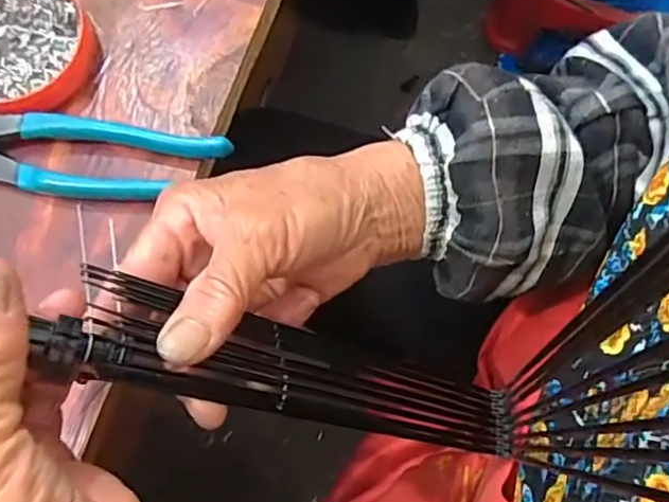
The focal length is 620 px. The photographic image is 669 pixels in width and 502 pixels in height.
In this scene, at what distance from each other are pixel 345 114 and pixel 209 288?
3.489 ft

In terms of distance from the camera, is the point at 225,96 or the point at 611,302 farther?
the point at 225,96

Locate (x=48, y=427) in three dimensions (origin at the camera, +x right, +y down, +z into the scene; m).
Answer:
(-0.110, 0.069, 0.244)

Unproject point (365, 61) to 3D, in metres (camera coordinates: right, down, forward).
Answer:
(0.064, -0.369, 1.269)

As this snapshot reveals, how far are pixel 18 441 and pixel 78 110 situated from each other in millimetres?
209

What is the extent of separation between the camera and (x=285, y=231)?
0.243m

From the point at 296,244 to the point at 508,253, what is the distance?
10.4 centimetres

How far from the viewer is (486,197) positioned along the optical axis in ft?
0.896

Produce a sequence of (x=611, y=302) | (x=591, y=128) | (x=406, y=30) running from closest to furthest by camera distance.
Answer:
1. (x=611, y=302)
2. (x=591, y=128)
3. (x=406, y=30)

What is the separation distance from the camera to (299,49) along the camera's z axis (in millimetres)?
1238

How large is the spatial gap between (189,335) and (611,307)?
6.79 inches

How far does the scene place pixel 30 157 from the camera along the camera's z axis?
0.335m

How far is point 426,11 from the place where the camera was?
1260 millimetres

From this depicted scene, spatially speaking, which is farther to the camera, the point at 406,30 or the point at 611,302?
the point at 406,30

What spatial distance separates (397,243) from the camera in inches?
11.41

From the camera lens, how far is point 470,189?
0.274 meters

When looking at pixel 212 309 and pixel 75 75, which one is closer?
pixel 212 309

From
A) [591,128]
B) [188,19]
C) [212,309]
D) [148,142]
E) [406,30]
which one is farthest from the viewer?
[406,30]

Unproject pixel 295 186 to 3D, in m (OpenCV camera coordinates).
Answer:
(-0.015, -0.025, 0.257)

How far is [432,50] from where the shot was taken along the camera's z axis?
1.275 m

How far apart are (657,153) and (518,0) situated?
110.9 centimetres

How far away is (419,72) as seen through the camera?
1272 mm

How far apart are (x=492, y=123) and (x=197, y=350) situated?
0.505 feet
